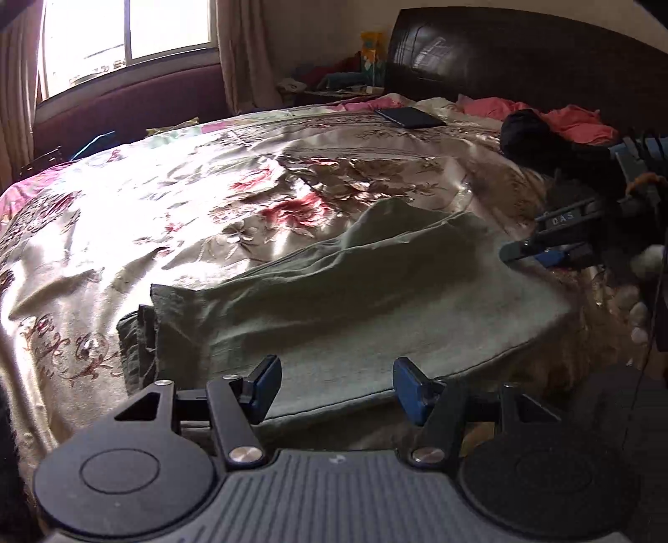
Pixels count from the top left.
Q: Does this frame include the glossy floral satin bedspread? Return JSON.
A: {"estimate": true}
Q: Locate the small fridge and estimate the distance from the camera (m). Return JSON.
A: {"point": null, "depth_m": null}
